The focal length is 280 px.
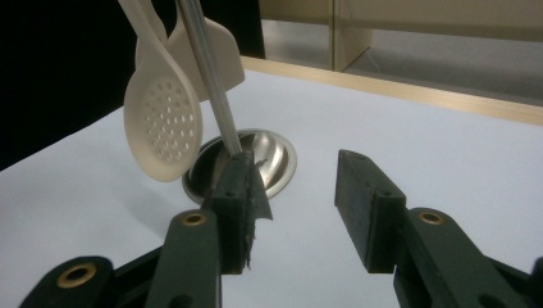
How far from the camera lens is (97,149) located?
1.406 ft

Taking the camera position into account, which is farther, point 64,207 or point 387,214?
point 64,207

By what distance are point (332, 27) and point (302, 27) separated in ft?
2.34

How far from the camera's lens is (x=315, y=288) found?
0.23 meters

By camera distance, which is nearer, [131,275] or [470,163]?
[131,275]

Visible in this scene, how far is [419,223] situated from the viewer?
2.56 inches

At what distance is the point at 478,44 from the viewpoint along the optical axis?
6.485 feet

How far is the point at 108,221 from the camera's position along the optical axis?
12.49 inches

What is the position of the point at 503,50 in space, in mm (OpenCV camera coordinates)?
(1559, -690, 1849)

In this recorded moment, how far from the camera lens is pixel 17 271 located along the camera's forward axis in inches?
11.16

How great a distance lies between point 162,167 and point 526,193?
13.87 inches

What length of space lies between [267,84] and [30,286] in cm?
42.5

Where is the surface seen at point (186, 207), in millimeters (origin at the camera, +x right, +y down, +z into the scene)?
(-97, 61, 318)

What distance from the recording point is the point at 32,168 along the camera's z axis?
16.19 inches

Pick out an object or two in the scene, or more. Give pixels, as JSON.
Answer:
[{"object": "turner", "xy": [219, 48]}]

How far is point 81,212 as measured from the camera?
333 mm

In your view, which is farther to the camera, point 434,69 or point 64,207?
point 434,69

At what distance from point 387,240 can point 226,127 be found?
256 mm
